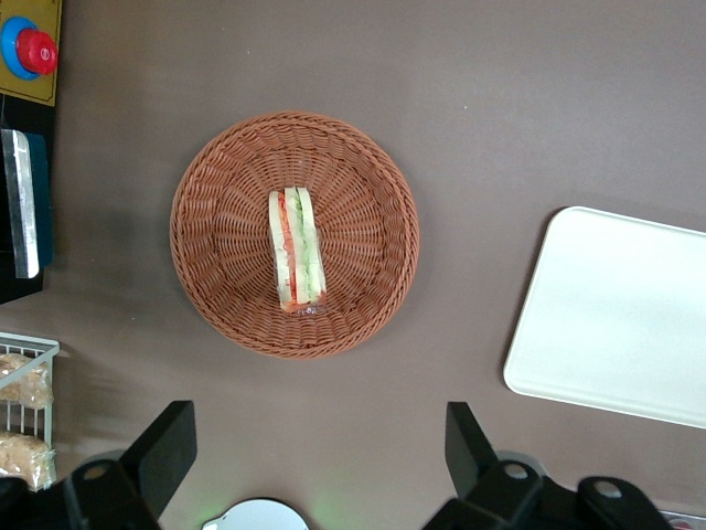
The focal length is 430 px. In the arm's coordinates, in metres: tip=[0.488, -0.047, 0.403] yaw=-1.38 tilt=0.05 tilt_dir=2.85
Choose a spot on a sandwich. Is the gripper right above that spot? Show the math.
Sandwich: at (296, 264)
Going straight down, the gripper lands at: (351, 248)
Offset right in the image ≈ -0.057 m
Offset up in the image ≈ -0.004 m
Image right, in the arm's axes = (cos(yaw), sin(yaw)) = (cos(-1.38), sin(-1.38)) = (0.190, -0.982)
Image up, in the arm's axes = (-sin(yaw), cos(yaw)) = (0.982, 0.190)
Move = offset right × image right + offset up × image up = -0.057 × (0.190, -0.982) + (-0.004) × (0.982, 0.190) = (-0.015, 0.055) m
New position = tip + move = (0.488, -0.047) + (-0.015, 0.055) = (0.473, 0.008) m
Distance to move = √((-0.015)² + 0.055²) = 0.057 m
Lined up (within 0.02 m)? 0.057 ≥ 0.02, so no
